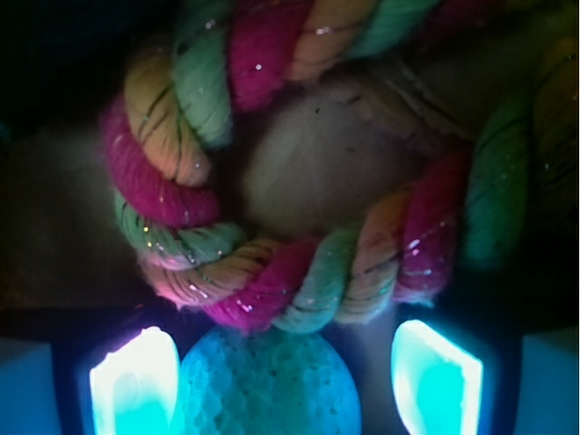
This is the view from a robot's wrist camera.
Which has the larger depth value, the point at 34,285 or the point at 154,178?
point at 34,285

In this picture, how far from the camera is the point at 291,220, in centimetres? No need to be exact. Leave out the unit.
9

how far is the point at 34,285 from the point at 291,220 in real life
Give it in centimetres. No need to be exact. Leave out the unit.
10

